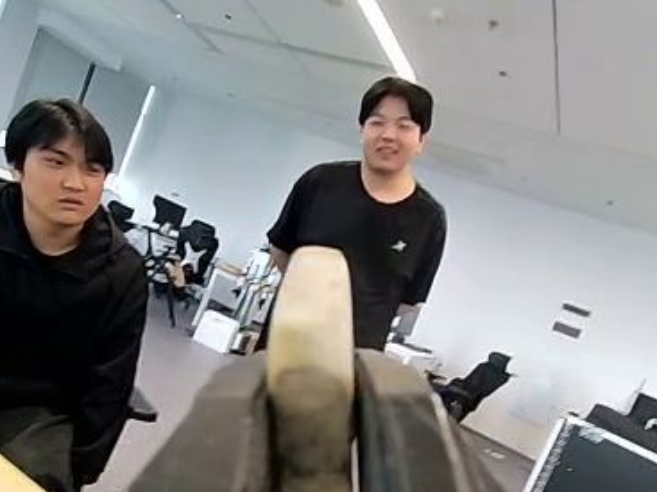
Q: Is point 346,330 farther from the camera than point 20,424, or is it the other way around?
[A] point 346,330 [B] point 20,424
A: [B]
Q: Give me the range from the camera to point 324,262.
[A] 5.0 cm [B] 23.2 cm [C] 49.8 cm [D] 10.8 cm
A: [D]
Q: distance from point 346,330 to point 56,160?
[A] 53.0 cm [B] 102.4 cm
A: [B]
Q: Depth of point 2,290 from the viewer?
[A] 68.0 cm [B] 32.6 cm [C] 47.0 cm [D] 98.3 cm
A: [D]
